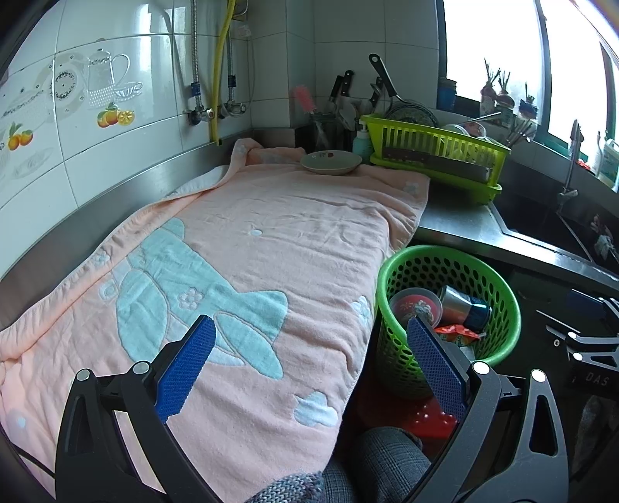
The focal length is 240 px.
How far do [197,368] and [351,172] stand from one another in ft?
2.08

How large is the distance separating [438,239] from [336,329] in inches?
12.17

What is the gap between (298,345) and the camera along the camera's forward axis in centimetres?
23.4

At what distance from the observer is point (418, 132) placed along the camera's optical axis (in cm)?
50.4

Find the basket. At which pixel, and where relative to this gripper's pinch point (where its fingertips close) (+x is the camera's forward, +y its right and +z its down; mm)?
[503,286], offset (201, 355, 33)

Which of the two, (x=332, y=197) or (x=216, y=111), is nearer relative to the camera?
(x=332, y=197)

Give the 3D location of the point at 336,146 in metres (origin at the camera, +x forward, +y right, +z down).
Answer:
(0.788, 0.087, -0.368)

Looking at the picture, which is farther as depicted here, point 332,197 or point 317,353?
point 332,197

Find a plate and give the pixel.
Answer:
(330, 161)

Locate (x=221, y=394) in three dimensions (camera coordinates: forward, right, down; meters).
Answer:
(0.185, -0.085, 0.137)

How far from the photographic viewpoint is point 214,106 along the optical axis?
55.9 centimetres

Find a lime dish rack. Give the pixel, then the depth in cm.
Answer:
[433, 154], 52.2 cm

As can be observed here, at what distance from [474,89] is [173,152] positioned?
3.508 ft

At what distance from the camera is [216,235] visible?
0.41 m

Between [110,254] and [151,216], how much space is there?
0.447 ft

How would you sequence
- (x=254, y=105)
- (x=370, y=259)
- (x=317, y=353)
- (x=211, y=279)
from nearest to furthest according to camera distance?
(x=317, y=353) < (x=211, y=279) < (x=370, y=259) < (x=254, y=105)

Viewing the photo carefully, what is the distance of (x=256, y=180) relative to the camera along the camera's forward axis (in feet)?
1.99

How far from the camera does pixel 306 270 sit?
13.02 inches

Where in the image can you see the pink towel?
(247, 263)

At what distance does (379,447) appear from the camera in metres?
0.23

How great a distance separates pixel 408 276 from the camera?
44.6cm
